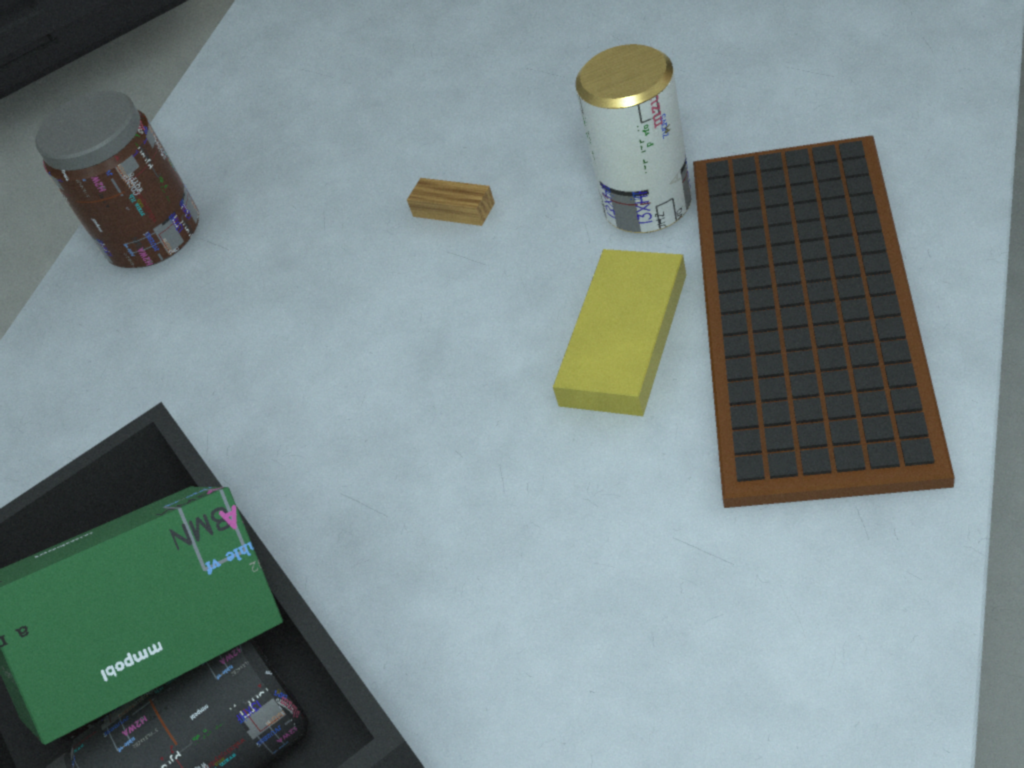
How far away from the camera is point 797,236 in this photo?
819mm

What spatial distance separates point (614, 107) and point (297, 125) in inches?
14.78

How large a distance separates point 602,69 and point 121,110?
371 mm

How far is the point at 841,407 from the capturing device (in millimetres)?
719

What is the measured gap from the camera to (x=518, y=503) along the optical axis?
0.748 meters

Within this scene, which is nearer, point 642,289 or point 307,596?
point 307,596

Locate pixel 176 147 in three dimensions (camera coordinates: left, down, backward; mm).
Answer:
(301, -212, -1076)

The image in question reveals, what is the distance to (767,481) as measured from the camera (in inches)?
27.61

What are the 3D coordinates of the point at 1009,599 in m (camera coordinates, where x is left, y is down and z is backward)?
(-0.529, 0.229, -1.277)

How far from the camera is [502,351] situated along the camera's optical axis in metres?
0.832

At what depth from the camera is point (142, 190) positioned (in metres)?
0.924

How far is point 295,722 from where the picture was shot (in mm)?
636

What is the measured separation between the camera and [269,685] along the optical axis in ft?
2.060

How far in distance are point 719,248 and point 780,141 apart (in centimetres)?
13.4

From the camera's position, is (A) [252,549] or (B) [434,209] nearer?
(A) [252,549]

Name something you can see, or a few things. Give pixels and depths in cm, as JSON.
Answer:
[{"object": "can", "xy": [635, 137], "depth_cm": 80.2}, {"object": "box", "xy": [621, 332], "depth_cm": 78.9}]

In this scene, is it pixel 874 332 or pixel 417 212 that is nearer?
pixel 874 332

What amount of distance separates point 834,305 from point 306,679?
0.401 metres
